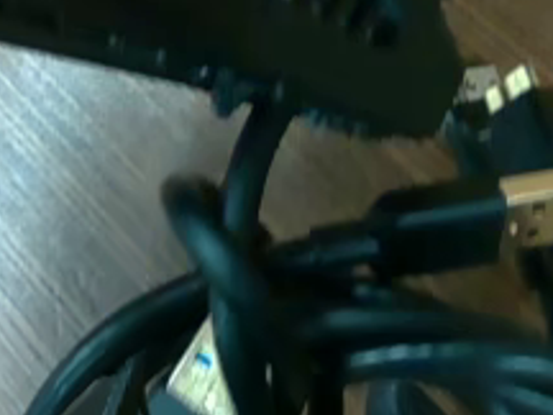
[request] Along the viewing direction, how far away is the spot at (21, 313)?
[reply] 21.1cm.
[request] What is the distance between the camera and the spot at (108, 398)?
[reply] 8.8cm.
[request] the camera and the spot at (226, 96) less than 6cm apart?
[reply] No.
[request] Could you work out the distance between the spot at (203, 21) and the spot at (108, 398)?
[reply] 4.3cm.
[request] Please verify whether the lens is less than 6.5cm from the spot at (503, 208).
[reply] No.
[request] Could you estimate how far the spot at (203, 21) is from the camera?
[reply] 9.6cm.
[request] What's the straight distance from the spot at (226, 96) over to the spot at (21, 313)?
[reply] 11.9cm.
